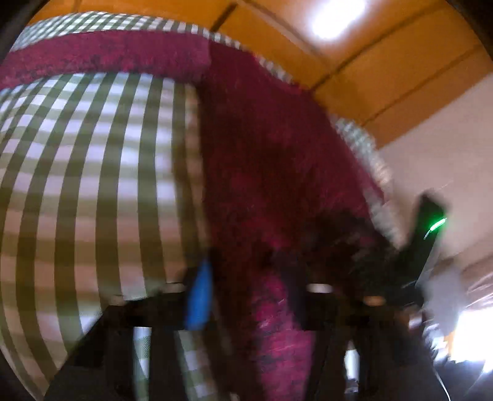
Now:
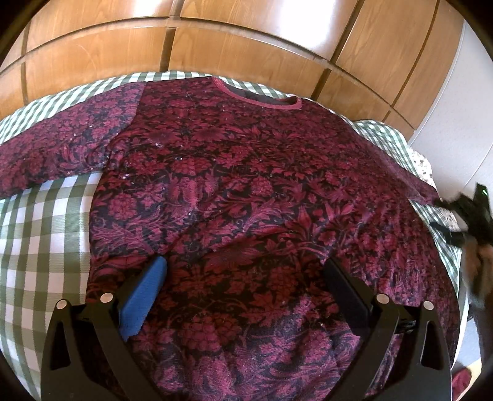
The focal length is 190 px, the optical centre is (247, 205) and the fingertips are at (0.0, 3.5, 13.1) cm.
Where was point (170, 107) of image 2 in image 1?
[230, 67]
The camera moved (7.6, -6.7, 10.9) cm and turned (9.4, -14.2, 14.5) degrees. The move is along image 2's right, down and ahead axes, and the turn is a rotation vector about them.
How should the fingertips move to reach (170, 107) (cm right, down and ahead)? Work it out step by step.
Match in image 1: (230, 67)
Lens distortion: noticeable, but triangulation still works here
Without the rotation = (230, 67) rotated by (-9.4, 14.2, -14.5) degrees = (249, 113)
Disparity in x = 249 − 170 = 79 px
Pixels from centre = 249 − 247 = 2 px
Depth = (focal length × move right − pixels from centre × move ahead) ÷ disparity = (190 × 7.6 − 2 × 10.9) ÷ 79 = (1444 − 21.8) ÷ 79 = 1422.2 ÷ 79 = 18.0 cm
Right of the camera ≈ -8.6 cm
Down from the camera ≈ -11.0 cm
From the fingertips = (right, down, depth) − fingertips = (-8.6, -11.0, 18.0) − (0.0, 3.5, 13.1) = (-8.6, -14.5, 4.9) cm
Is that point where the fingertips would close? no
